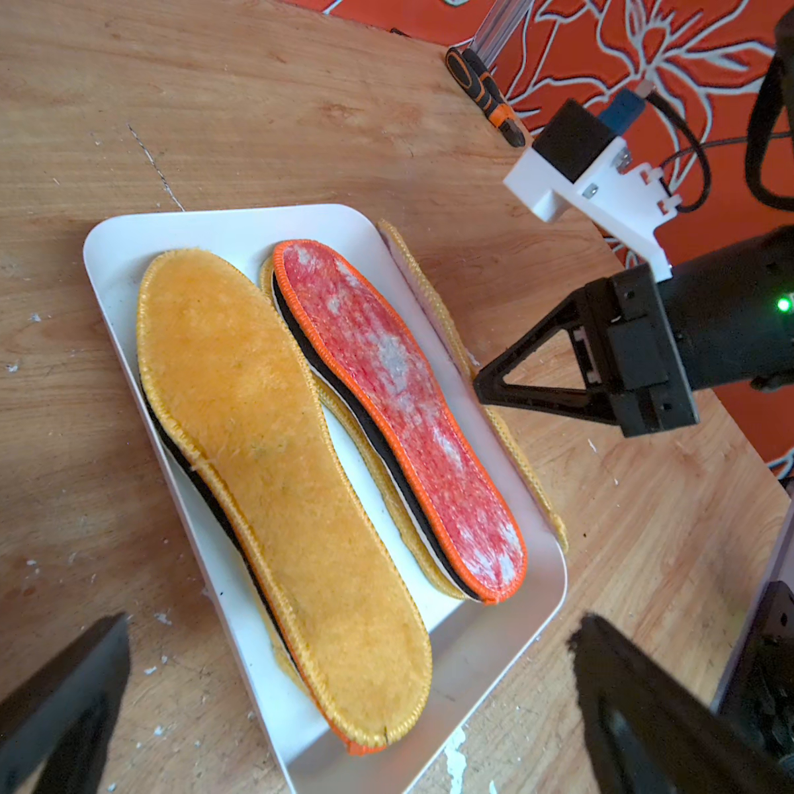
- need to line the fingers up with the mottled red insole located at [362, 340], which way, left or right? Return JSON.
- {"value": "right"}
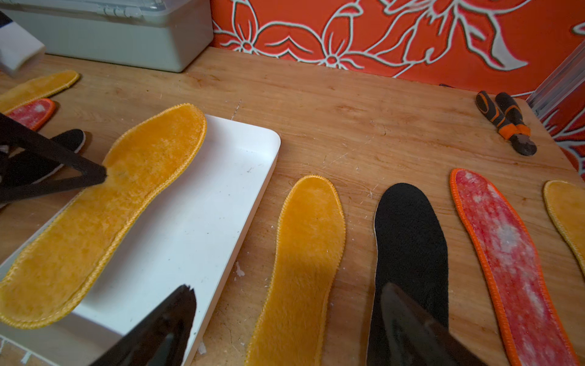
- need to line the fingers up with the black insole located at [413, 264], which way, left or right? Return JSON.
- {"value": "right"}
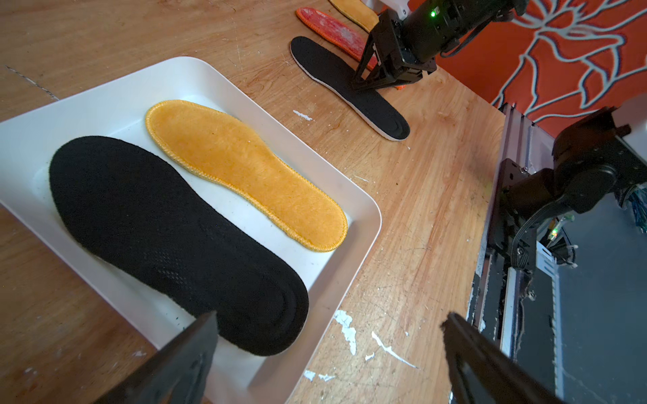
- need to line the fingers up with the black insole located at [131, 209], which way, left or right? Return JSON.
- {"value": "left"}
